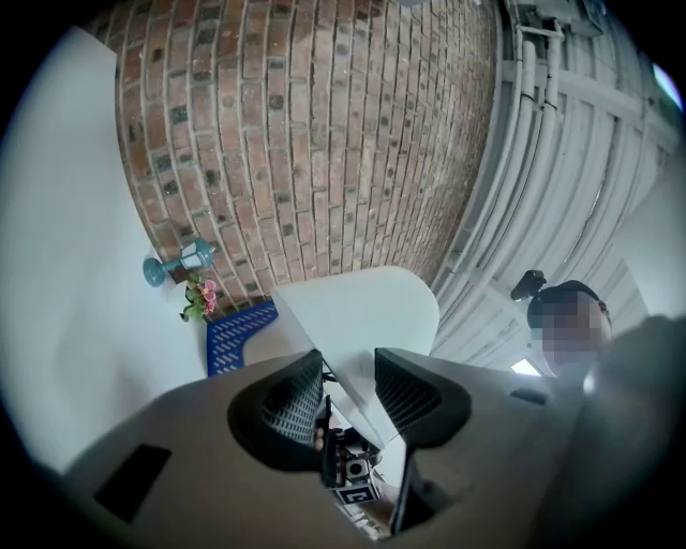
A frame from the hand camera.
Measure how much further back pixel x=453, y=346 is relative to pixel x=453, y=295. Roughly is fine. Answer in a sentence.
How much farther pixel x=453, y=346 is than pixel x=453, y=295 from the camera: 57 centimeters.
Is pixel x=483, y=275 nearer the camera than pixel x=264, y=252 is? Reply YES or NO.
NO.
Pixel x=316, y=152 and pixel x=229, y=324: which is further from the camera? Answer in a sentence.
Comparing pixel x=316, y=152 with pixel x=229, y=324, the object at greater depth is pixel x=229, y=324.
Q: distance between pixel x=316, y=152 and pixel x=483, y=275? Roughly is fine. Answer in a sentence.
The distance of pixel x=316, y=152 from pixel x=483, y=275 is about 152 centimeters.
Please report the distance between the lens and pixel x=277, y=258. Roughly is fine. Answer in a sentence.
Seen from the camera, pixel x=277, y=258 lies at a depth of 54 centimeters.
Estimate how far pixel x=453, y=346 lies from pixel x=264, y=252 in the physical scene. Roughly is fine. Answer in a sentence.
Measured in 3D, the distance from pixel x=264, y=252 to pixel x=453, y=346 is 267 centimeters.
